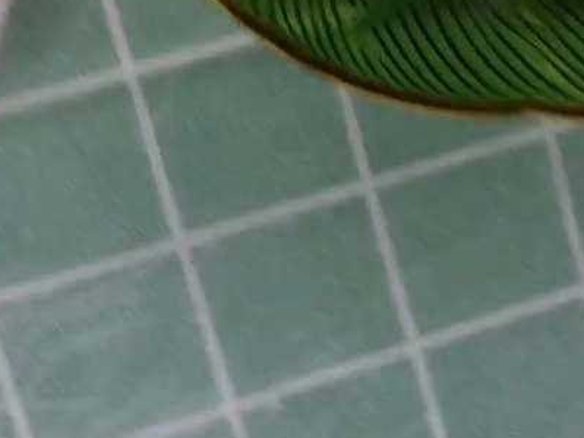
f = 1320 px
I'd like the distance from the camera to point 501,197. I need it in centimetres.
Somewhere near 32.2 cm.
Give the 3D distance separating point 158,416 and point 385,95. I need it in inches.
roughly 3.5 in
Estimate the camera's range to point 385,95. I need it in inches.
Around 10.9 in.
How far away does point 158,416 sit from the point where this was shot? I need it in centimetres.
It's about 29.9 cm away.
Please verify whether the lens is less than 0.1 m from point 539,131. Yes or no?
No
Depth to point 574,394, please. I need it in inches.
Close to 12.9 in.
